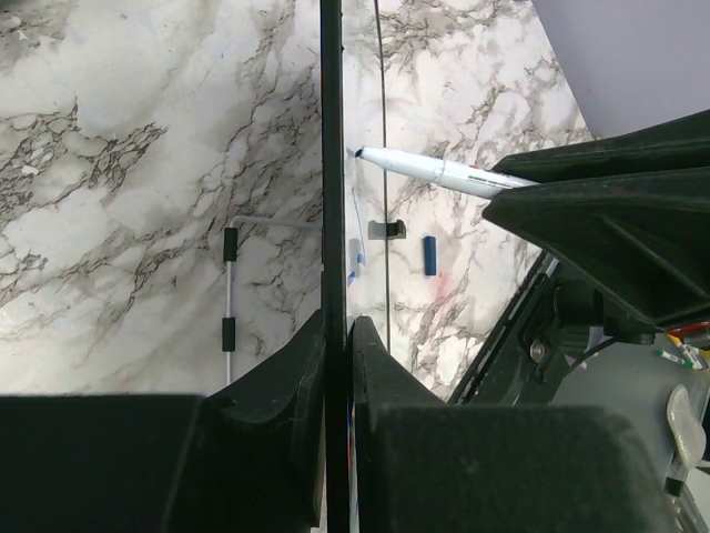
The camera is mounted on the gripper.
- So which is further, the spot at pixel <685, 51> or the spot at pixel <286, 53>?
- The spot at pixel <685, 51>
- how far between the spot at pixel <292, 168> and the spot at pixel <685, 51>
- Around 56.7 cm
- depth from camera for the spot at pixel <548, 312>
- Around 57.7 cm
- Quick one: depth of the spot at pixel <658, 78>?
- Around 60.9 cm
